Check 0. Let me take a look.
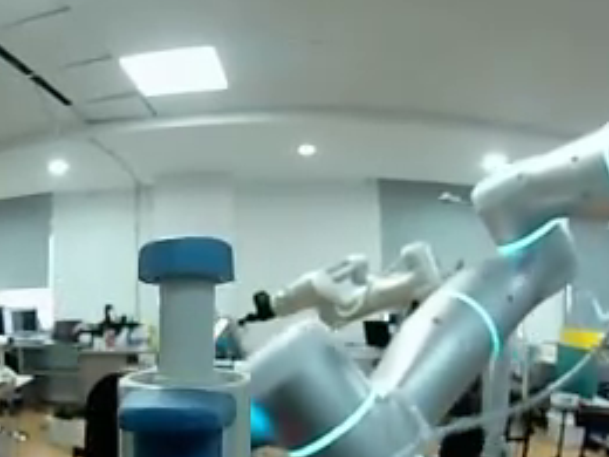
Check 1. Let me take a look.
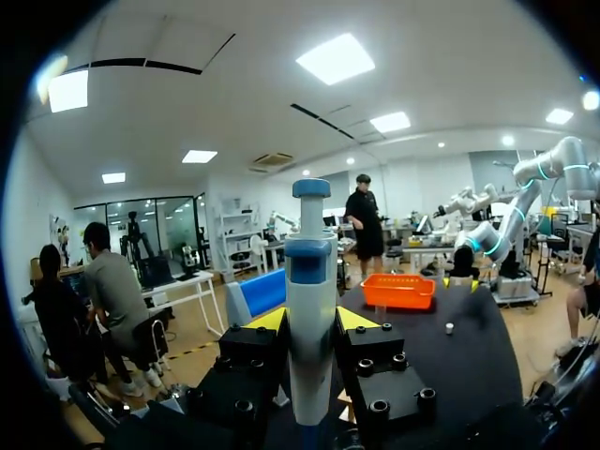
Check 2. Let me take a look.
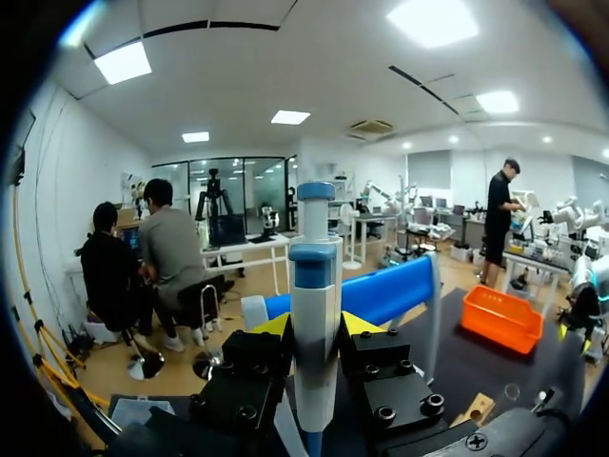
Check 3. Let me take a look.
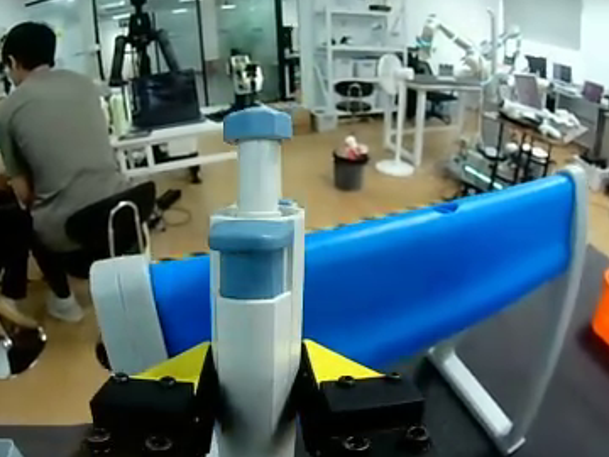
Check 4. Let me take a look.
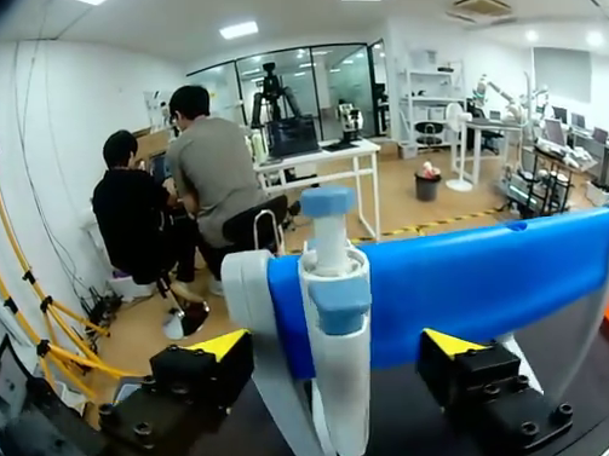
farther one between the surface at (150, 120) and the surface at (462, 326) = The surface at (150, 120).
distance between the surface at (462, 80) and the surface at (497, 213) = 3.1 m.
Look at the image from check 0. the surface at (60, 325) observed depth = 4.9 m.
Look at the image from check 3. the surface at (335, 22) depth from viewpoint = 4.0 m.
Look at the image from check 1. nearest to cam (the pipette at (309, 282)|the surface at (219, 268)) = The pipette at (309, 282).
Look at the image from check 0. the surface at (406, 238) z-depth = 5.4 m.
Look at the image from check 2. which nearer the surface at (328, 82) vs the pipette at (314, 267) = The pipette at (314, 267).
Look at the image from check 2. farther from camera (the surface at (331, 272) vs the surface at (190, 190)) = The surface at (190, 190).
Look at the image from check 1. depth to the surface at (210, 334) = 1.8 m.
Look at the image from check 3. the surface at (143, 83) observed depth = 1.6 m.
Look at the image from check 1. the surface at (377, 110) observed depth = 2.4 m.
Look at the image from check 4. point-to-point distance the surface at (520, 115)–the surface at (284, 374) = 2.8 m.
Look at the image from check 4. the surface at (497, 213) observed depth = 1.9 m.
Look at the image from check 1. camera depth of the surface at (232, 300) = 0.3 m.
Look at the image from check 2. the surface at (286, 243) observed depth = 1.7 m.
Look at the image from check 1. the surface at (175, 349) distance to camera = 1.5 m.
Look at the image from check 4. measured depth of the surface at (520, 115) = 1.6 m.
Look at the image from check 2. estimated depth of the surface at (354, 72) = 1.8 m.
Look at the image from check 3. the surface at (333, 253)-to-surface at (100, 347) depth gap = 1.2 m.
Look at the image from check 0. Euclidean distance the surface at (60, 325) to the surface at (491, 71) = 4.8 m.
